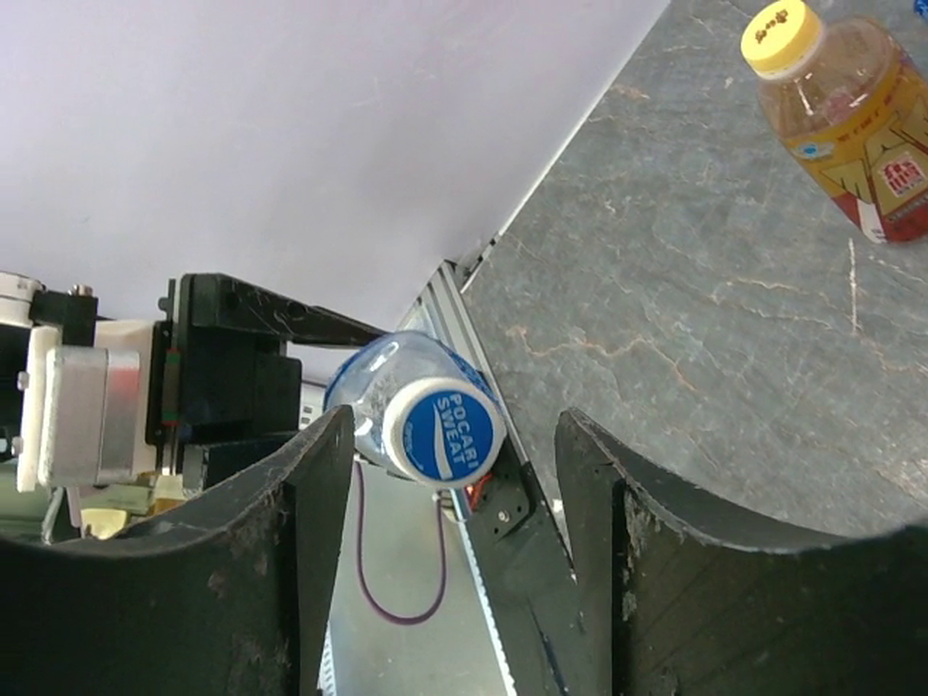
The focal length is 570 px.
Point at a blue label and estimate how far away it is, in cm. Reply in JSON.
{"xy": [450, 427], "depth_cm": 15.6}
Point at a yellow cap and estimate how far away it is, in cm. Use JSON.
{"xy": [785, 29], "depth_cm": 25.4}
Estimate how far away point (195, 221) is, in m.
0.69
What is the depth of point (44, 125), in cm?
58.1
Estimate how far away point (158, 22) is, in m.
0.55
